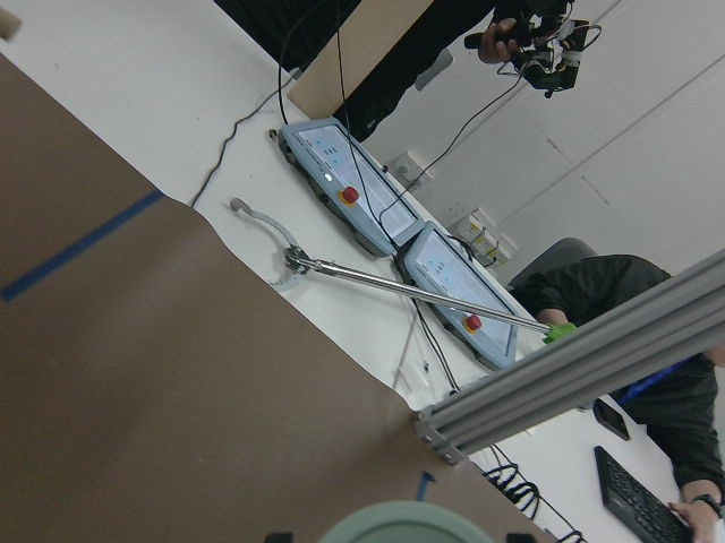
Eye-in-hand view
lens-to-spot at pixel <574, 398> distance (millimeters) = 499
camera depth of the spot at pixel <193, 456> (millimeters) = 387
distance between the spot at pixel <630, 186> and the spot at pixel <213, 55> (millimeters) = 1942
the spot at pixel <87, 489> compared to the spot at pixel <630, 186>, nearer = spot at pixel <87, 489>
